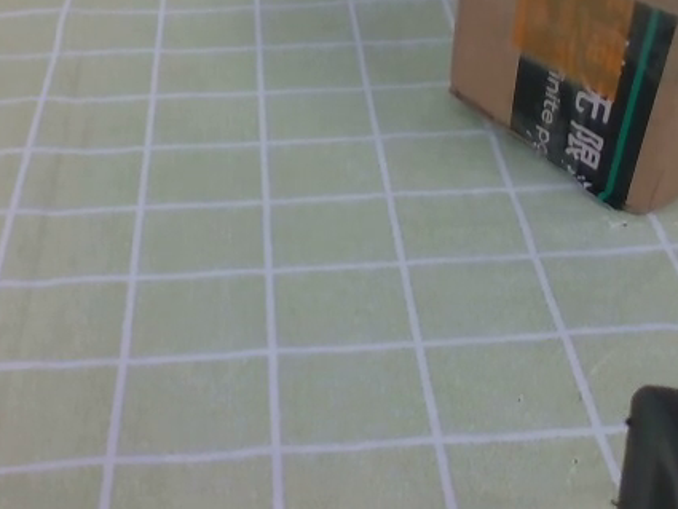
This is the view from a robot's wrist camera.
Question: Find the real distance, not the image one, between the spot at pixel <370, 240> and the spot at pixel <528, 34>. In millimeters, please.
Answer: 101

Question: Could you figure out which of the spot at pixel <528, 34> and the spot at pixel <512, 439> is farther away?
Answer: spot at pixel <528, 34>

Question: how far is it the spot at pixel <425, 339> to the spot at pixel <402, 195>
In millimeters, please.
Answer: 80

